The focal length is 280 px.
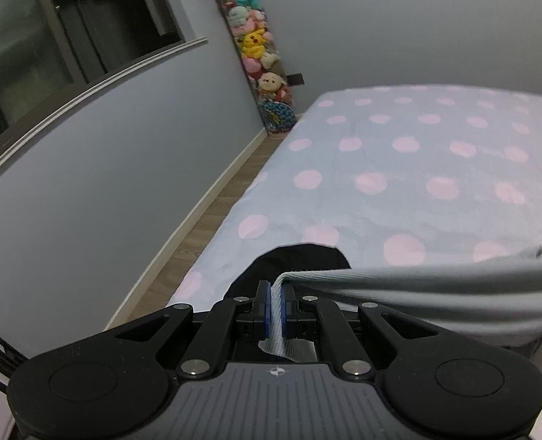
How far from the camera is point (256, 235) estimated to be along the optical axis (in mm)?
546

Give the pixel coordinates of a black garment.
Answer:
(293,266)

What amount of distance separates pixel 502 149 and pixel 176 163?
4.675 feet

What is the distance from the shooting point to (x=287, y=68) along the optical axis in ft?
5.954

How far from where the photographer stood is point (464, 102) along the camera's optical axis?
0.693m

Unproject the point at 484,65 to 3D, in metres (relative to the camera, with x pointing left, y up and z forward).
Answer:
(-1.273, 0.935, 1.065)

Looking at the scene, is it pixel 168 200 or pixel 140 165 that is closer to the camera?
pixel 140 165

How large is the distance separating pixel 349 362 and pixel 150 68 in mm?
1521

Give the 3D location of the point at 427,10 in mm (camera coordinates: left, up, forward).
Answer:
(-895, 1226, 1038)

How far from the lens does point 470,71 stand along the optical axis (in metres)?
1.149

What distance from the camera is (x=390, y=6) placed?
114.1 centimetres

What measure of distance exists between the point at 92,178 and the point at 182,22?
3.634 ft

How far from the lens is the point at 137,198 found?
121.5 cm

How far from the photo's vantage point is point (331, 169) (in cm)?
62.9

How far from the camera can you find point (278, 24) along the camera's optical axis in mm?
1559

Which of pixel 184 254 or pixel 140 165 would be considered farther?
pixel 184 254

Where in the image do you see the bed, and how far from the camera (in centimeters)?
(422, 152), 56.6 centimeters

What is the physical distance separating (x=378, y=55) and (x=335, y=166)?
132.8 centimetres

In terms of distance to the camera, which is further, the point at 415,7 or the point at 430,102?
the point at 415,7

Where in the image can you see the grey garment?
[441, 284]
